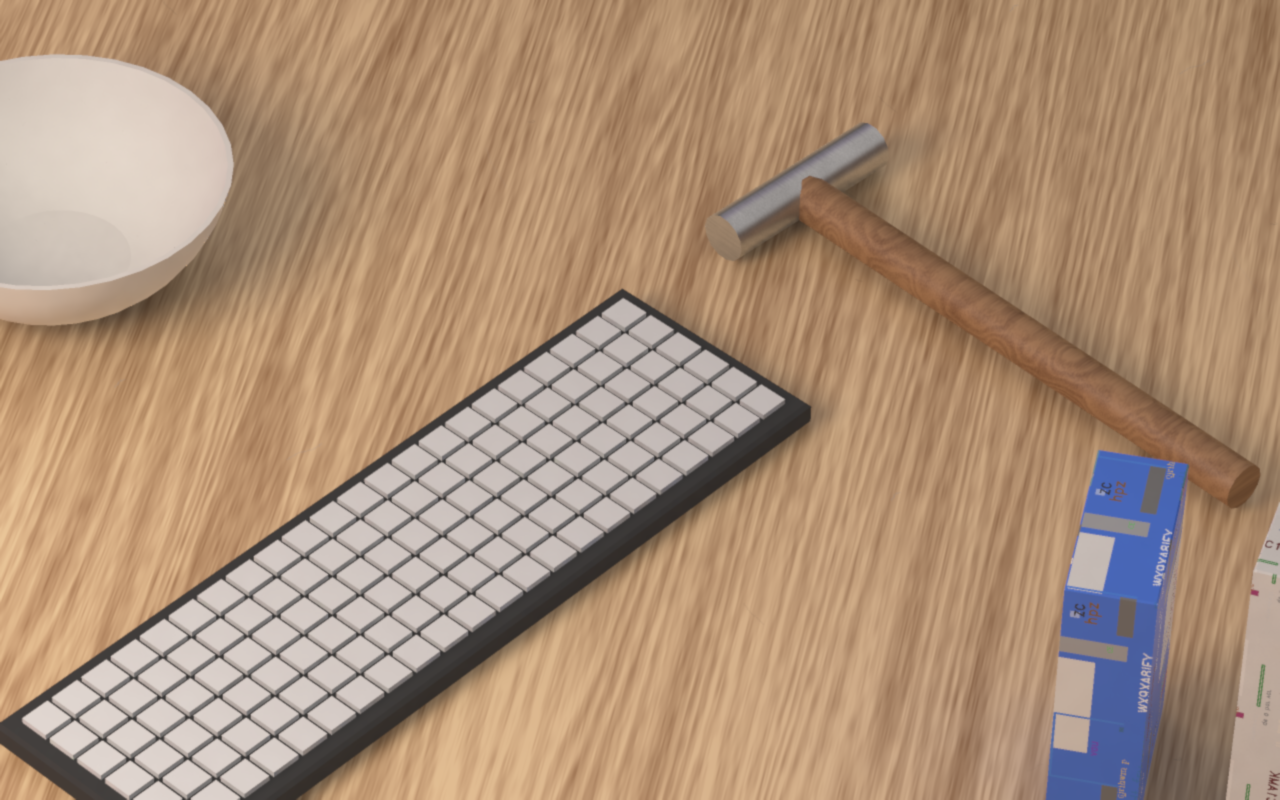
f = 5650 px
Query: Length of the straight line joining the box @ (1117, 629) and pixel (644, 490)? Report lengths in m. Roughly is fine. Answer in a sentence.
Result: They're about 0.3m apart.
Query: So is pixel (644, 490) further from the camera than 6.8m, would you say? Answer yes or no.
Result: No.
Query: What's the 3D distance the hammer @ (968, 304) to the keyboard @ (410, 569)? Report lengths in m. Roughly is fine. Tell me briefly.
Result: Somewhere around 0.3m.
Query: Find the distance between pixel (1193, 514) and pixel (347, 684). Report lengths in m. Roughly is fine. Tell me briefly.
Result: 0.4m
